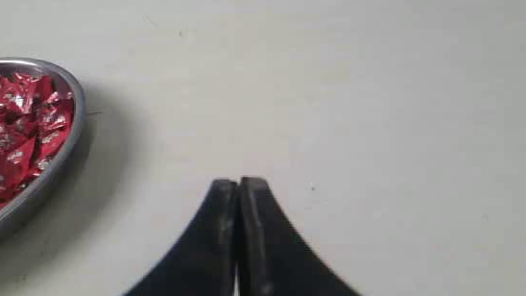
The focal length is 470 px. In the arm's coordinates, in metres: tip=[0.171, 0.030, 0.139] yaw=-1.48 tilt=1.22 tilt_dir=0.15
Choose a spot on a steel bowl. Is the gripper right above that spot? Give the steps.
Steel bowl: pixel (63, 154)
Spot straight below the gripper: below the picture
Error right in the picture: about -0.143 m
Error up in the picture: about 0.152 m
Picture right, in the arm's axes = (cos(yaw), sin(yaw)) = (cos(-1.48), sin(-1.48)) = (0.091, -0.996)
Picture up, in the arm's axes = (-sin(yaw), cos(yaw)) = (0.996, 0.091)
Move = error right * picture right + error up * picture up = -0.143 * (0.091, -0.996) + 0.152 * (0.996, 0.091) = (0.138, 0.156) m
Goal = tip + move = (0.171, 0.030) + (0.138, 0.156) = (0.309, 0.186) m
Length of the move = sqrt(0.138^2 + 0.156^2) = 0.208 m
Lined up (within 0.02 m)? 0.208 >= 0.02, so no
